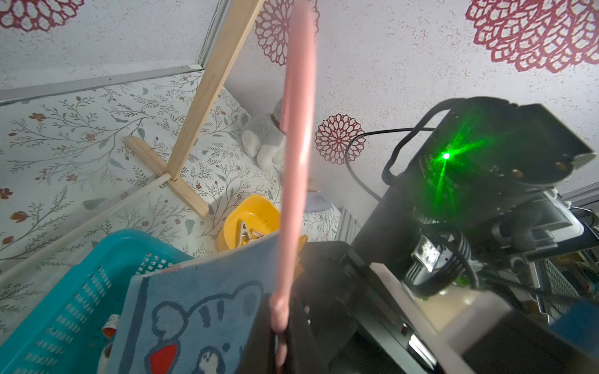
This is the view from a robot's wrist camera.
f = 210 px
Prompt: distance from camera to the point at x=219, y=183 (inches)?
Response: 20.3 inches

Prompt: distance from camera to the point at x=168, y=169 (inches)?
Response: 17.1 inches

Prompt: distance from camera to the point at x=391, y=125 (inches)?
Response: 25.5 inches

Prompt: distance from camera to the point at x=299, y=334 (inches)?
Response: 2.7 inches

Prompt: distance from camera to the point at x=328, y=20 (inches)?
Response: 22.8 inches

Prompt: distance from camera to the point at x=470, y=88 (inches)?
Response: 21.3 inches

